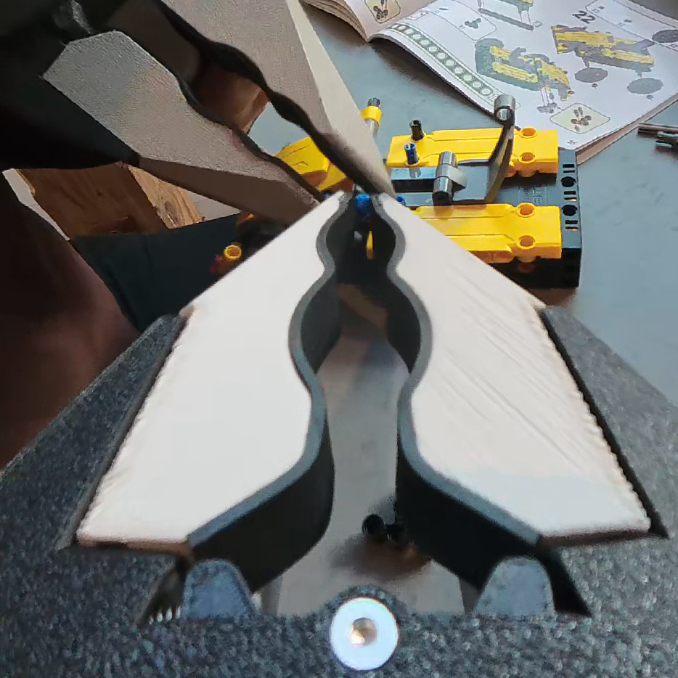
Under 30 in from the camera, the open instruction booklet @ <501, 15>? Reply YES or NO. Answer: YES.
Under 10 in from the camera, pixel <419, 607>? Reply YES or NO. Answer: YES.
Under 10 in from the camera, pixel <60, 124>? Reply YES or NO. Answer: YES.
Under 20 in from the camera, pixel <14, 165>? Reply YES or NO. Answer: YES.
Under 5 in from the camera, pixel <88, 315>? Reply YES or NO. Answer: NO.
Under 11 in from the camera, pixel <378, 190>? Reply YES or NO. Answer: YES.
